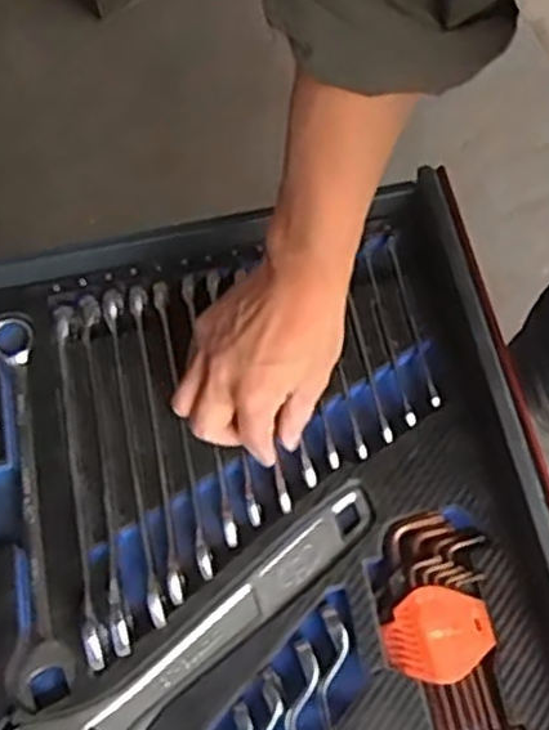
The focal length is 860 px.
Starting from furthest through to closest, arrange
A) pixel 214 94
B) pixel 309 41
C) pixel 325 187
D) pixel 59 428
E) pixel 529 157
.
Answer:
1. pixel 214 94
2. pixel 529 157
3. pixel 59 428
4. pixel 325 187
5. pixel 309 41

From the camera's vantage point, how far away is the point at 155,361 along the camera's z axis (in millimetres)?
629

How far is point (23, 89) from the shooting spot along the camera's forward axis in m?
1.580

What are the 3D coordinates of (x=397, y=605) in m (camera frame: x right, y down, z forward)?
(0.078, 0.152, 0.542)

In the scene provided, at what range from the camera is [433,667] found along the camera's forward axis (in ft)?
1.721

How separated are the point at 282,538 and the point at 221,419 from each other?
3.62 inches

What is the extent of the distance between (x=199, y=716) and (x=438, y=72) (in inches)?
15.37

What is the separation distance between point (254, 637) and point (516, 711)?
16.6 centimetres

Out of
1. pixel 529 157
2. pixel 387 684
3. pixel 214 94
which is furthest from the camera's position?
pixel 214 94

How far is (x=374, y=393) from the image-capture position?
607 mm

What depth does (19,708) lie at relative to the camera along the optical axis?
52.6 centimetres

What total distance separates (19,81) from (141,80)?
22.3cm

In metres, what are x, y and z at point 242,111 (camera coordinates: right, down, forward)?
(-0.060, -0.487, 1.651)

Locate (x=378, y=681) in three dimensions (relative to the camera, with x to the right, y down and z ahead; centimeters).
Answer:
(6.4, 19.4, 52.8)

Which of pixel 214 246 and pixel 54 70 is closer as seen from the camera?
pixel 214 246

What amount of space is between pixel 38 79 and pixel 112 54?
0.519ft

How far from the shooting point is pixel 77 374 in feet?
2.011

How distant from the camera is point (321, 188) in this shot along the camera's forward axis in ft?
1.531

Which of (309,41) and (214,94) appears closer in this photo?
(309,41)

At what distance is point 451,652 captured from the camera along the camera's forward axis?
528mm

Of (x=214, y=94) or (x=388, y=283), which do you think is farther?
(x=214, y=94)

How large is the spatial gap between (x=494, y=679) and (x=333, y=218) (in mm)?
299

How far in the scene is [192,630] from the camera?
546mm
